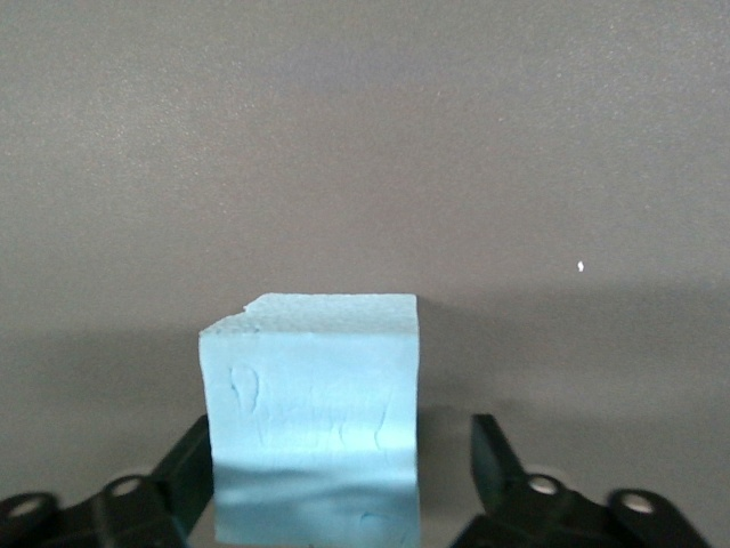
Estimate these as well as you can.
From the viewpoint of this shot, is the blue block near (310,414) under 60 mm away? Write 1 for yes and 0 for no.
0
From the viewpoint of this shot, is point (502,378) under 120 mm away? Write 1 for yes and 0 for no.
0
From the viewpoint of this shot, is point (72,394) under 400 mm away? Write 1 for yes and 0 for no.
1
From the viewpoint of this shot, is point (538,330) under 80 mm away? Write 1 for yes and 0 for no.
0
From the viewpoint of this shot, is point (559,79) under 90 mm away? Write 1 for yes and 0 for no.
0
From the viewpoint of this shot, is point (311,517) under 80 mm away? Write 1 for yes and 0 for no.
0
